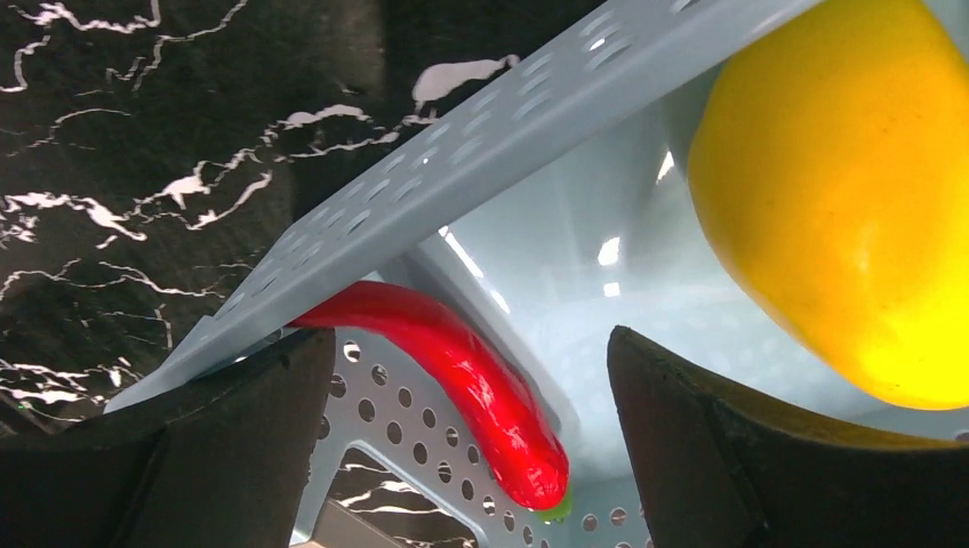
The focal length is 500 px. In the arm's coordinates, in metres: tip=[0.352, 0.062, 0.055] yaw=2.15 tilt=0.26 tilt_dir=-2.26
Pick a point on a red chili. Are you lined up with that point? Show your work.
Red chili: at (457, 365)
Where the gripper would land: (476, 270)
Gap right in the picture ≈ -0.004 m
Gap up in the picture ≈ -0.017 m
Picture right, in the arm's axes = (cos(yaw), sin(yaw)) = (cos(2.15), sin(2.15)) = (-0.547, 0.837)
Picture up, in the arm's axes = (-sin(yaw), cos(yaw)) = (-0.837, -0.547)
Move = gap right × picture right + gap up × picture up = -0.004 × (-0.547, 0.837) + (-0.017) × (-0.837, -0.547) = (0.016, 0.006) m
Target = tip + move = (0.352, 0.062) + (0.016, 0.006) = (0.368, 0.068) m
Distance to move = √(0.016² + 0.006²) = 0.017 m
Lined up (within 0.02 m)? 0.017 < 0.02, so yes
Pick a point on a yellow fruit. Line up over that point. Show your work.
Yellow fruit: at (845, 194)
Where the gripper would land: (476, 270)
Gap right in the picture ≈ 0.077 m
Gap up in the picture ≈ 0.059 m
Picture right, in the arm's axes = (cos(yaw), sin(yaw)) = (cos(2.15), sin(2.15)) = (-0.547, 0.837)
Picture up, in the arm's axes = (-sin(yaw), cos(yaw)) = (-0.837, -0.547)
Move = gap right × picture right + gap up × picture up = 0.077 × (-0.547, 0.837) + 0.059 × (-0.837, -0.547) = (-0.092, 0.032) m
Target = tip + move = (0.352, 0.062) + (-0.092, 0.032) = (0.260, 0.094) m
Distance to move = √((-0.092)² + 0.032²) = 0.097 m
Lined up before the move (within 0.02 m)? 0.097 ≥ 0.02, so no
